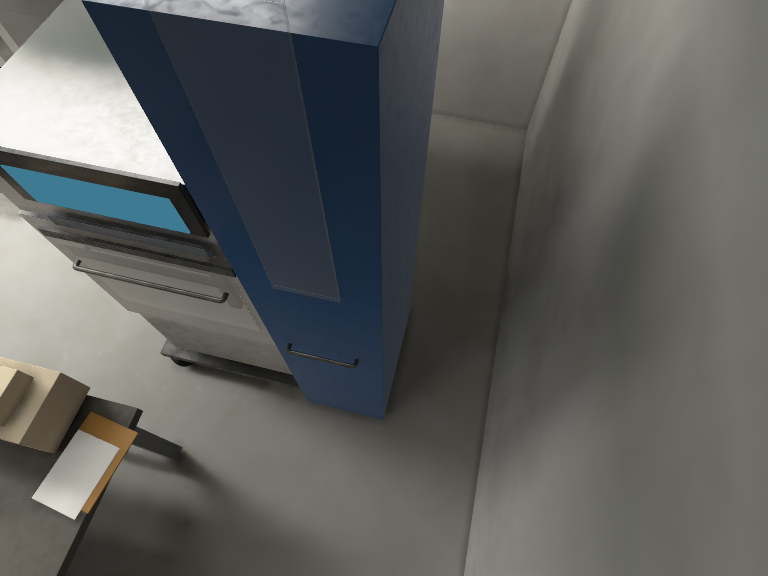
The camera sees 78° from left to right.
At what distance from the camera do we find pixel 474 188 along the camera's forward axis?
337.7 centimetres

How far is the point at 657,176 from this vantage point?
101.6cm

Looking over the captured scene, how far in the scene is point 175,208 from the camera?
4.020ft

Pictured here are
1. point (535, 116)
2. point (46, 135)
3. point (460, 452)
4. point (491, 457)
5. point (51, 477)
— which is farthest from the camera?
point (535, 116)

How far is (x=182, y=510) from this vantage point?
2410 mm

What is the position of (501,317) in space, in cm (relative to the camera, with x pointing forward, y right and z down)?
(286.6, 71.0, 17.8)

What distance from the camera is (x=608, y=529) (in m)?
0.892

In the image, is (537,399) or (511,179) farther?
(511,179)

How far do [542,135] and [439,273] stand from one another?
102.4 cm

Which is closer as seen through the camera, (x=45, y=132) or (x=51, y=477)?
(x=45, y=132)

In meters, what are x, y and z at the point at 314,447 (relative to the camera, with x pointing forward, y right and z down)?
(2.553, -0.374, 0.859)

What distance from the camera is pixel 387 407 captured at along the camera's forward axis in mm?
2652

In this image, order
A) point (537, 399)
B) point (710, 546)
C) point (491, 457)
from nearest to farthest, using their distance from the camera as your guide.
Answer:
point (710, 546)
point (537, 399)
point (491, 457)

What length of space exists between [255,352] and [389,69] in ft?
6.102

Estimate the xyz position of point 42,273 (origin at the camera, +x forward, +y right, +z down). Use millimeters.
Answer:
(3059, -2202, -94)

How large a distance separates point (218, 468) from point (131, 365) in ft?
2.708

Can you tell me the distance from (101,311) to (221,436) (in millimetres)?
1143

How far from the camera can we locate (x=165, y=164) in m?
1.204

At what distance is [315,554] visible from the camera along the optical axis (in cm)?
231.8

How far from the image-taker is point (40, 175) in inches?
48.66

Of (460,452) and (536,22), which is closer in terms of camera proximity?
(460,452)

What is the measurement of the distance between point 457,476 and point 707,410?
1.989 meters

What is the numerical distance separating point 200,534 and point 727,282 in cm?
251.2
